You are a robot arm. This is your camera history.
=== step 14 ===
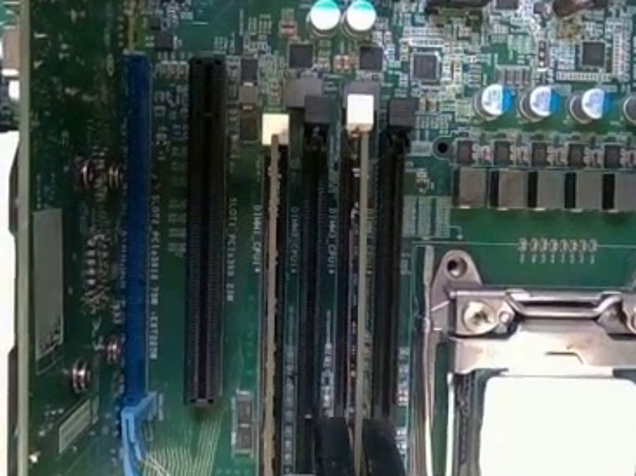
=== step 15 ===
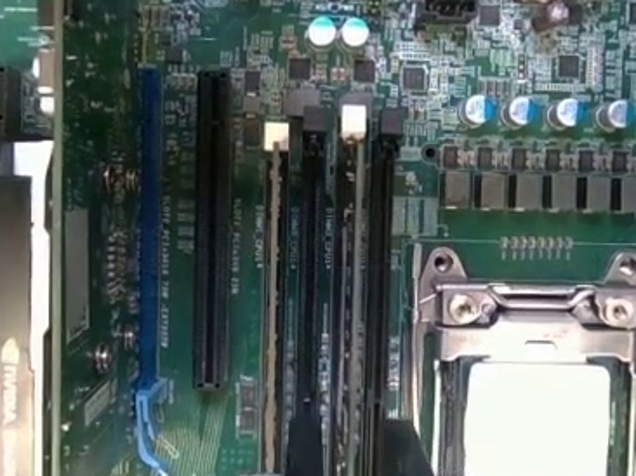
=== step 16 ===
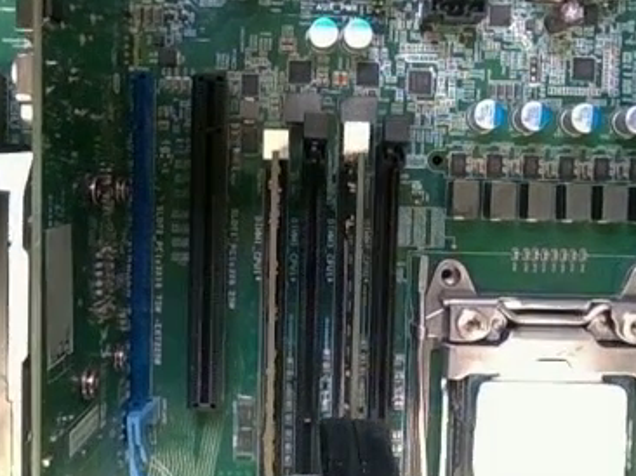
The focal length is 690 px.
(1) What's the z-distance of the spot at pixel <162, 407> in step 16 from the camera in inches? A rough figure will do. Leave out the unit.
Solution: 8
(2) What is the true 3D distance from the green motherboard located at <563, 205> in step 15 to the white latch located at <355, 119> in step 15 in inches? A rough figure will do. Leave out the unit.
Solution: 3
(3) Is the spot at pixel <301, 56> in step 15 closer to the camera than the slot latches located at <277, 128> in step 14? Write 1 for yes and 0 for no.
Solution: 0
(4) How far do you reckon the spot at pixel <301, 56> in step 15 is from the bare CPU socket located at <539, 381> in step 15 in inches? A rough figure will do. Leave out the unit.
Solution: 5
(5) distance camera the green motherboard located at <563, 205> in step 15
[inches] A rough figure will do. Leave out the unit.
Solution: 8
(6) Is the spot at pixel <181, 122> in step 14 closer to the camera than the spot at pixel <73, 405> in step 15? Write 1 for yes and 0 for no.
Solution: 0
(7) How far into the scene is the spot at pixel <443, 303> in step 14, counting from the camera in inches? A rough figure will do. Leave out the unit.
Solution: 7
